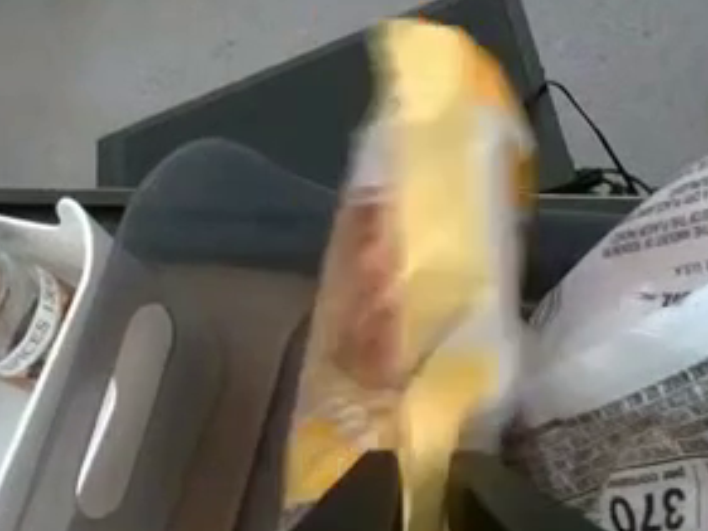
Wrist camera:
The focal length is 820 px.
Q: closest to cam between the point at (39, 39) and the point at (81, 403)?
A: point at (81, 403)
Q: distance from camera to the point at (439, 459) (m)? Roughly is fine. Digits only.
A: 0.10
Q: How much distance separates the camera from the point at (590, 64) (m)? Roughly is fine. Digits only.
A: 1.28
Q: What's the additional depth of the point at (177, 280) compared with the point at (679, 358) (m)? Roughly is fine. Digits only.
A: 0.11
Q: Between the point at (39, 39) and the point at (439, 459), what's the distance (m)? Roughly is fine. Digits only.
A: 1.94
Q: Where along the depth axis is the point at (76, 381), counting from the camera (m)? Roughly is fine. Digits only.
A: 0.20
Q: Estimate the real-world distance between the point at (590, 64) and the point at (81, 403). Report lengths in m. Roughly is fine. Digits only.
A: 1.21
